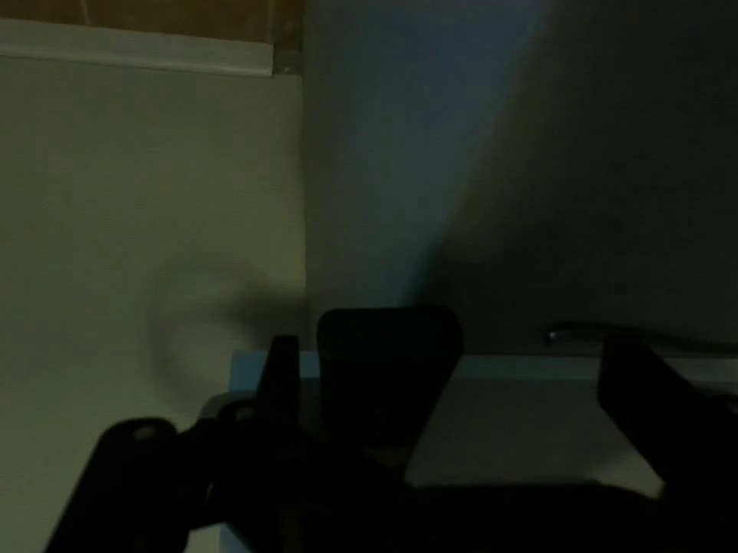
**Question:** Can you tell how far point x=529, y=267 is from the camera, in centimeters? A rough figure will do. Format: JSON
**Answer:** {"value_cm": 21}

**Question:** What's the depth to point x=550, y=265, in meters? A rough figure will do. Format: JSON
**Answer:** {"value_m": 0.21}

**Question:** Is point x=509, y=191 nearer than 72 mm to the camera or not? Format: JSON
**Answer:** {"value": false}

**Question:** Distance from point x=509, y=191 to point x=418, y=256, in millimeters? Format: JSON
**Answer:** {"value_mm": 42}

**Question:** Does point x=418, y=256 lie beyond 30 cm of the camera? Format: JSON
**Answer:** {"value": false}

